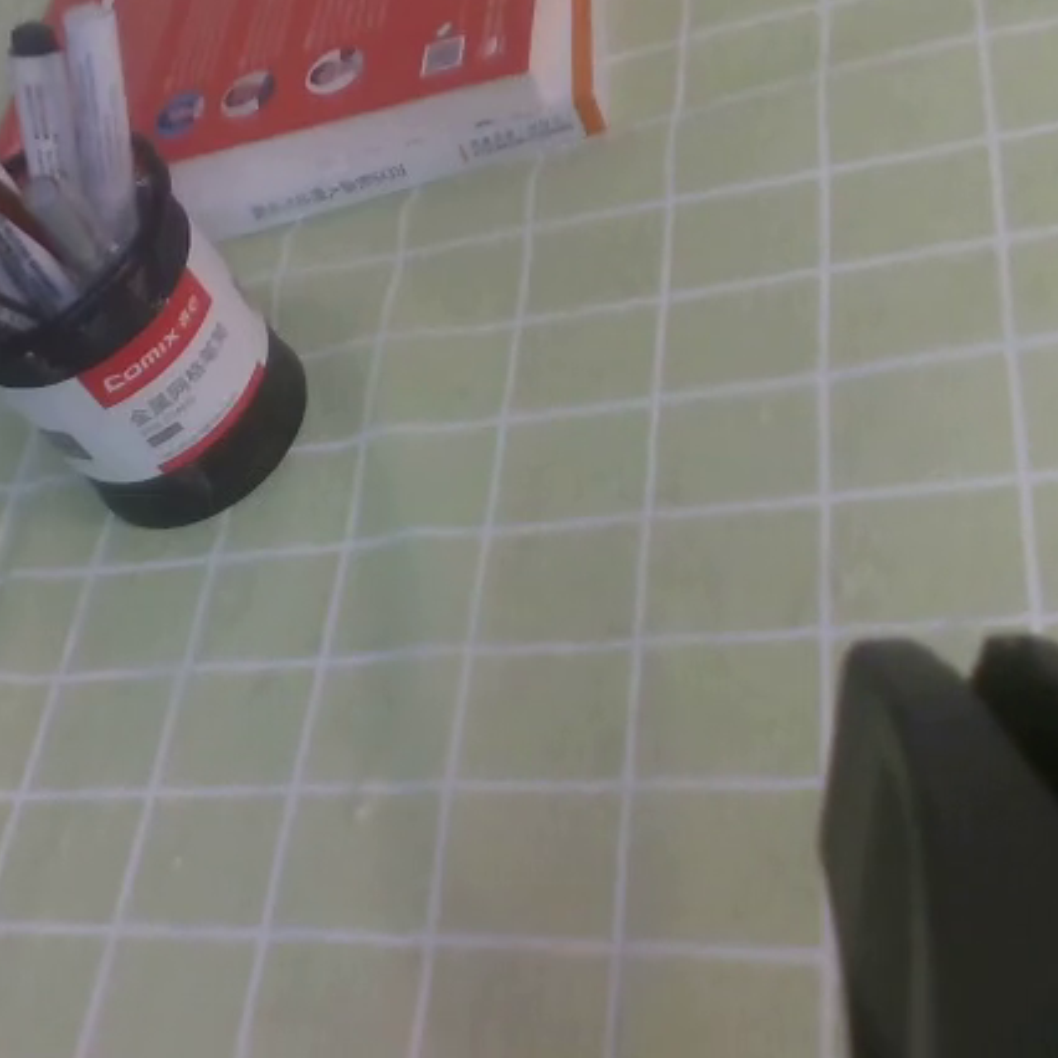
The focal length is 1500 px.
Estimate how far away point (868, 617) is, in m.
0.372
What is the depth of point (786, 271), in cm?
44.6
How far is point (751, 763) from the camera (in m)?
0.363
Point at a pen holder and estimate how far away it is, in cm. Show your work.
Location: (157, 381)
Opposite edges: (34, 424), (235, 285)
Size in pixels = sqrt((235 - 34)^2 + (424 - 285)^2) = 244 px
Real size: about 7.5 cm
Depth = focal length * real size / size in pixels = 1500 * 7.5 / 244 = 46.1 cm
